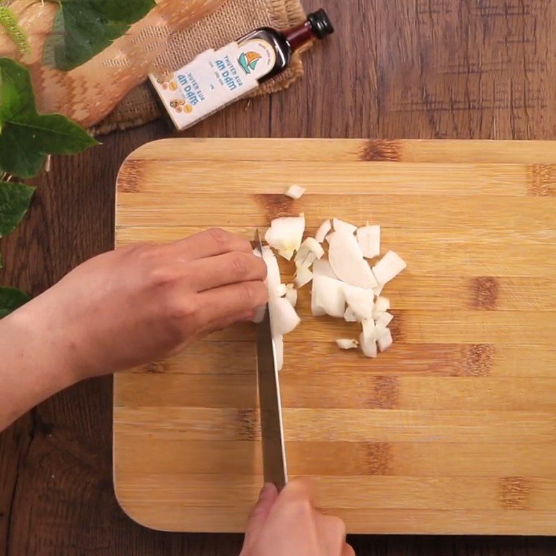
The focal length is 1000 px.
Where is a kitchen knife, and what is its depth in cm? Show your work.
Position in the image: (270, 403)
Edges: (258, 232), (279, 488)
Span in pixels = sqrt((279 - 258)**2 + (488 - 232)**2) = 257 px
Actual span ~ 18.1 cm
Distance from the camera = focal length * actual span / span in pixels = 1000 * 18.1 / 257 = 70.4 cm
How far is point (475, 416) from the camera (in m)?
0.738
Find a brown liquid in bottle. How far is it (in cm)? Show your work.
Position in the image: (233, 69)
Edges: (162, 107), (329, 19)
Span in pixels = sqrt((329 - 162)**2 + (107 - 19)**2) = 189 px
Actual span ~ 14.4 cm
Distance from the camera = focal length * actual span / span in pixels = 1000 * 14.4 / 189 = 76.2 cm
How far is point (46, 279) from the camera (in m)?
0.786
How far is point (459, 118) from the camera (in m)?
0.794
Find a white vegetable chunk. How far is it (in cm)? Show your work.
Position in the image: (349, 261)
Edges: (333, 234), (367, 288)
Span in pixels = sqrt((367 - 333)**2 + (288 - 234)**2) = 64 px
Actual span ~ 4.7 cm
Distance from the camera = focal length * actual span / span in pixels = 1000 * 4.7 / 64 = 73.4 cm
